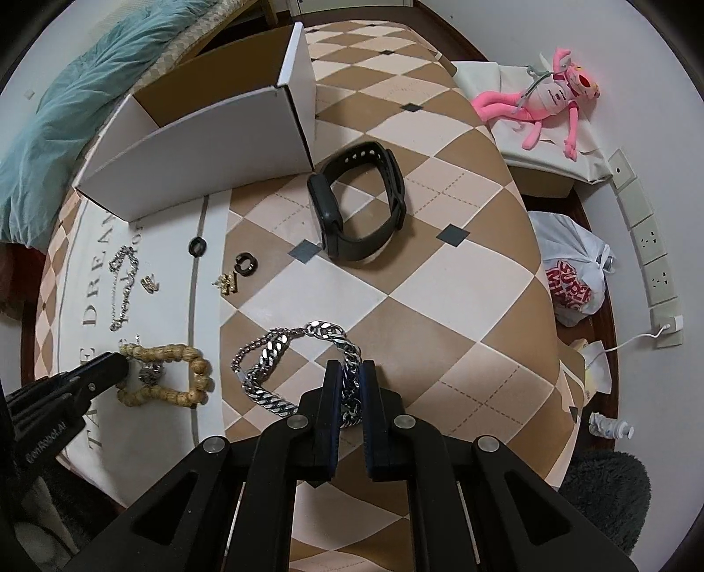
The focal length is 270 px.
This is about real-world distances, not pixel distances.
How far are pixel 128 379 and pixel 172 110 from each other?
243 millimetres

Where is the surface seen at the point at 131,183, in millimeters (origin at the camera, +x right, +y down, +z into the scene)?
(-149, -79, 127)

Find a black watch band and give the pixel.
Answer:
[357,207]

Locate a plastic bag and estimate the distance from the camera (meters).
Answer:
[572, 273], 0.371 meters

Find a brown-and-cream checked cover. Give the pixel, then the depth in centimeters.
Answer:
(440, 282), 13.1 centimeters

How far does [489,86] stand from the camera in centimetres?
47.4

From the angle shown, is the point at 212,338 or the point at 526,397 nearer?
the point at 526,397

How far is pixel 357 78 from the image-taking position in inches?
7.25

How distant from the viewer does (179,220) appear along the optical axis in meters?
0.164

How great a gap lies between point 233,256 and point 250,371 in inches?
2.67

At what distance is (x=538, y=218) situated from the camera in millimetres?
480

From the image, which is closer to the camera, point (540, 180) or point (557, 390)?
point (557, 390)

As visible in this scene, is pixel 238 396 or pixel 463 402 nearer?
pixel 463 402

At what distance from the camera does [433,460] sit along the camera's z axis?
0.202ft

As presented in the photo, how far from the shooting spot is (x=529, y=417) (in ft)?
0.329

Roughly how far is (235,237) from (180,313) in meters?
0.059

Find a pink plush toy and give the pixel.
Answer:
[541,97]

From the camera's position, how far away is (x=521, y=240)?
0.420 ft

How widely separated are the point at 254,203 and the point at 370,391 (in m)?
0.132

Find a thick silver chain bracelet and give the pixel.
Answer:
[273, 352]

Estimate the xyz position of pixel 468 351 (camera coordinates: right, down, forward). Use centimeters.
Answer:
(5.5, 2.4, 11.7)

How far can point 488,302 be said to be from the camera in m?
0.121
